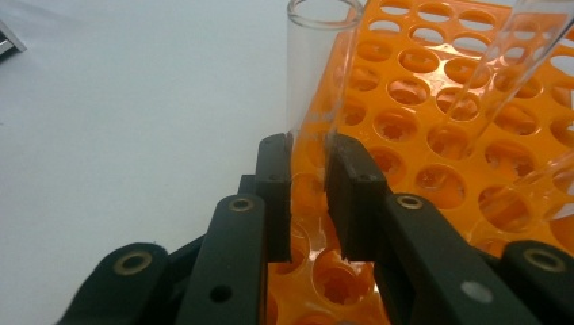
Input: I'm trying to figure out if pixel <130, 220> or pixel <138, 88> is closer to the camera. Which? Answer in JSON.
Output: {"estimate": "pixel <130, 220>"}
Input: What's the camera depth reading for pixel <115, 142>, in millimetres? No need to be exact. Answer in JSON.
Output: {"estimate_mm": 190}
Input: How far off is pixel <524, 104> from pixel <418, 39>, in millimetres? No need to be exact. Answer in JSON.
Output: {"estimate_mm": 61}
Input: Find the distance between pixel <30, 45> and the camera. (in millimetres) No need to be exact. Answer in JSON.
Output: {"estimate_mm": 252}
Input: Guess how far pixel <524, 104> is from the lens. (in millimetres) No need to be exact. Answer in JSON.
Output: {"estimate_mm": 128}
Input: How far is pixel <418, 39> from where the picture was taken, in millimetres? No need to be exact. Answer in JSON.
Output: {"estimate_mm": 159}
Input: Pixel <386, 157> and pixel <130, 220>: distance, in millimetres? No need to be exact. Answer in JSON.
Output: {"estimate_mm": 137}
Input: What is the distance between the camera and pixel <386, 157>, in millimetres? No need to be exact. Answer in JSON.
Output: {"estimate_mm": 119}
